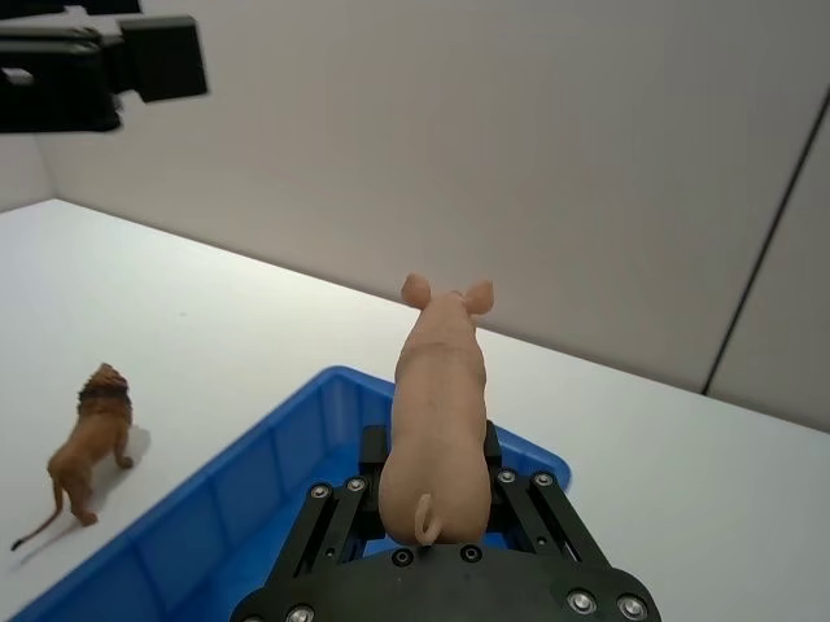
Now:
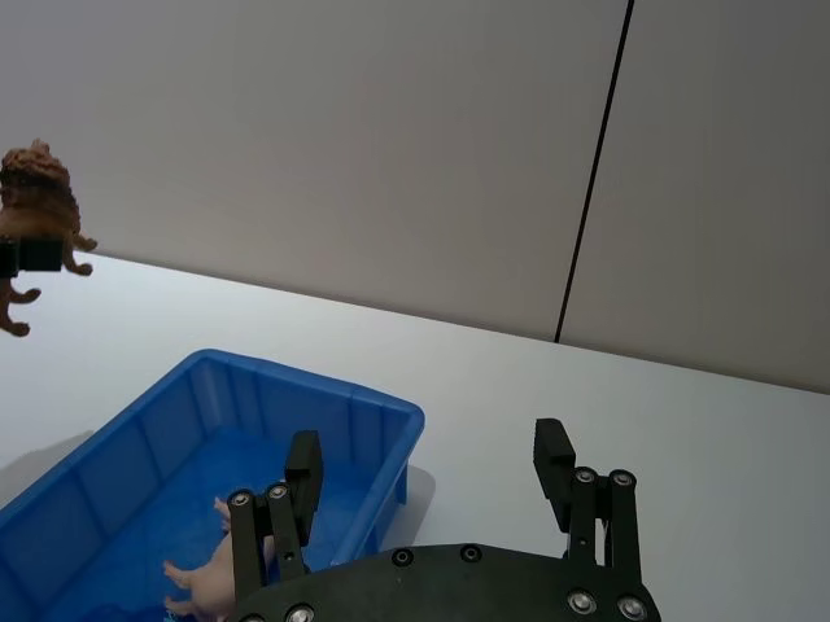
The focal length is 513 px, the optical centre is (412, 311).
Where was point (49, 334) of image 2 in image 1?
[188, 327]
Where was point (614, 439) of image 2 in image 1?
[782, 525]
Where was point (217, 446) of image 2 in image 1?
[338, 465]
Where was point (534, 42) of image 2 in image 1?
[730, 58]
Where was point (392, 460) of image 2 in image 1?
hidden
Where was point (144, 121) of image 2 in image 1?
[293, 128]
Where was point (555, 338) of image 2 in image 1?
[703, 390]
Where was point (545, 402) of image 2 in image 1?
[694, 466]
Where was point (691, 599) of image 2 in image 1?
out of view
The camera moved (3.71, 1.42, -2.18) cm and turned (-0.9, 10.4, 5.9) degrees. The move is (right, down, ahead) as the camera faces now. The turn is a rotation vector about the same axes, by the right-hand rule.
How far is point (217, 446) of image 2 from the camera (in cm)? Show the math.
Same point in image 1: (338, 465)
Lens distortion: small
Corrected for the turn = (338, 465) rotated by (0.9, -10.4, -5.9) degrees = (257, 474)
Disparity in x = 257 - 217 = 40 px
Pixels from centre = 257 - 412 = -155 px
Depth = (focal length * move right - pixels from centre * move ahead) / disparity = (513 * 3.71 - (-155) * (-2.18)) / 40 = (1903.23 - 337.9) / 40 = 1565.33 / 40 = 39.1 cm
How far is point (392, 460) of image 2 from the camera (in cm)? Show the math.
Same point in image 1: hidden, so can't triangulate
Estimated depth: about 29.3 cm
